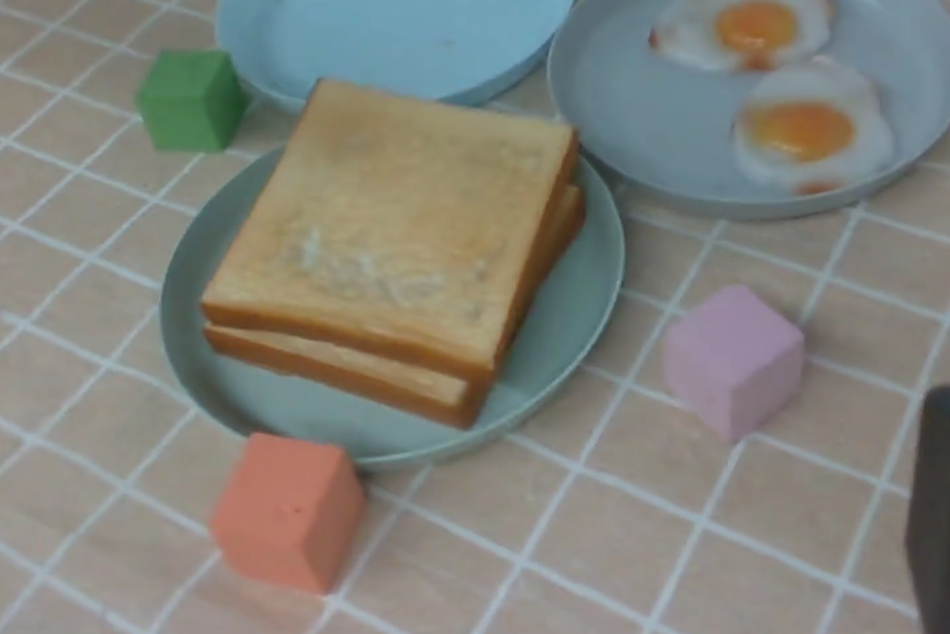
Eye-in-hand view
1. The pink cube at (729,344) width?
1.9 in wide.
